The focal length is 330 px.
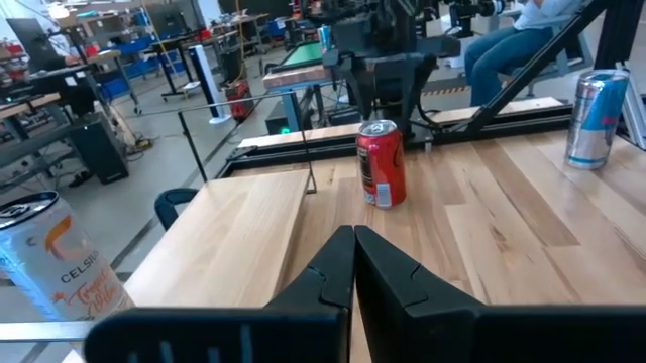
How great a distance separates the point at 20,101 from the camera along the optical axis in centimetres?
306.6

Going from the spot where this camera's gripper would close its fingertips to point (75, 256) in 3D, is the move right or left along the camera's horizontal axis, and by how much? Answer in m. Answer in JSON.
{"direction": "left", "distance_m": 0.207}

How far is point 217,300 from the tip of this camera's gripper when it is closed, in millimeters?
283

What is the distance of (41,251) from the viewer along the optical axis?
23.5 cm

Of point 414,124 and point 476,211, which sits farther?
point 414,124

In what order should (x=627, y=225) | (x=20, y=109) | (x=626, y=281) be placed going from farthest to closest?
(x=20, y=109), (x=627, y=225), (x=626, y=281)

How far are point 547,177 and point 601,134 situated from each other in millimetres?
87

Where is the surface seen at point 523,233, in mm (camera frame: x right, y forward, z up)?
(245, 401, -61)

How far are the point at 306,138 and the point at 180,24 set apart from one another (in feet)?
14.60

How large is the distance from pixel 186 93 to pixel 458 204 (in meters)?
5.11

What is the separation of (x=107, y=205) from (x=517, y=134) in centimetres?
301.5

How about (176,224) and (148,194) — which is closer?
(176,224)

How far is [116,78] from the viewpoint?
471.7 centimetres

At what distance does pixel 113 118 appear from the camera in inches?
147.63

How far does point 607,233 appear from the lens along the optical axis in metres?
0.38

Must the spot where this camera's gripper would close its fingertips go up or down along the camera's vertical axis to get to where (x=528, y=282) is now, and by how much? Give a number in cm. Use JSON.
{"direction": "down", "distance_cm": 8.5}

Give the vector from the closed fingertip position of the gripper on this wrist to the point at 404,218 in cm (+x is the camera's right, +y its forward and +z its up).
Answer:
(10.4, 36.5, -3.0)

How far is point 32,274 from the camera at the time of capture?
0.24 m

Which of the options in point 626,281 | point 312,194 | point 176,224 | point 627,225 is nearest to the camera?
point 626,281

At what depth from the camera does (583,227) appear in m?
0.39

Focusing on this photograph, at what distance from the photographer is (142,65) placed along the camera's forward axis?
16.121 feet

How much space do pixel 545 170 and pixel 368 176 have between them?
0.924 ft

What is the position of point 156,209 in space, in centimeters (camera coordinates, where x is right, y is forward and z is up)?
(-30.8, 59.6, -4.6)

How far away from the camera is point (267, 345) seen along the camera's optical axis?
0.117ft

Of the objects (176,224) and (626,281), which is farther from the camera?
(176,224)

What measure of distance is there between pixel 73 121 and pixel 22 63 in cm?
98.8

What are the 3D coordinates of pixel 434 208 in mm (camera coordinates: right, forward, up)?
(160, 480, -35)
